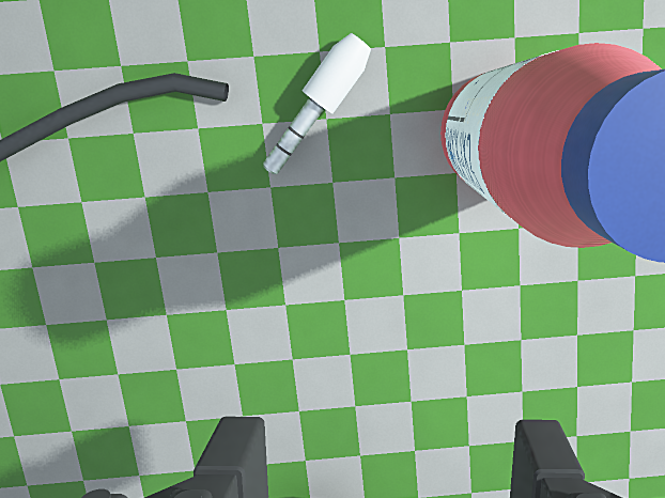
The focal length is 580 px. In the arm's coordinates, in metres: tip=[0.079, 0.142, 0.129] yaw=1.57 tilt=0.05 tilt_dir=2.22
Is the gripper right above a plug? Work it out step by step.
Plug: pixel (322, 95)
Spot straight below the gripper: (381, 300)
Gap right in the picture ≈ -0.020 m
Gap up in the picture ≈ 0.078 m
Picture right, in the arm's axes = (cos(yaw), sin(yaw)) = (cos(1.57), sin(1.57)) = (0.001, 1.000)
Picture up, in the arm's axes = (-sin(yaw), cos(yaw)) = (-1.000, 0.001)
Move = gap right × picture right + gap up × picture up = -0.020 × (0.001, 1.000) + 0.078 × (-1.000, 0.001) = (-0.078, -0.020) m
Target = tip + move = (0.079, 0.142) + (-0.078, -0.020) = (0.001, 0.122) m
Length of the move = √((-0.078)² + (-0.020)²) = 0.081 m
Lined up (within 0.02 m)? 0.081 ≥ 0.02, so no
